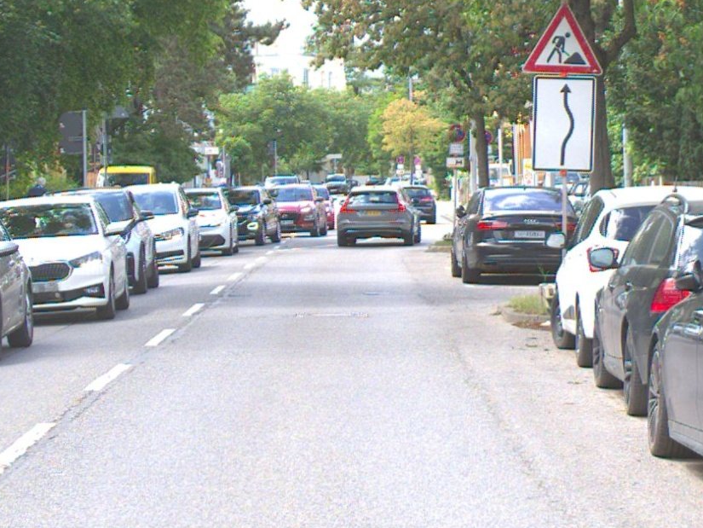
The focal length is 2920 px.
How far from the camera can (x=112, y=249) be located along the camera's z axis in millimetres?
33271

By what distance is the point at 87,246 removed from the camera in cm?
3327

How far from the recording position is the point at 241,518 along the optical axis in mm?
13112

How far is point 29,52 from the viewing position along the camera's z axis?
66.0 metres

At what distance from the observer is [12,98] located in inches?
2637

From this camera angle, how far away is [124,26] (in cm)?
7027

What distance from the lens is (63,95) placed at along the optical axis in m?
70.6
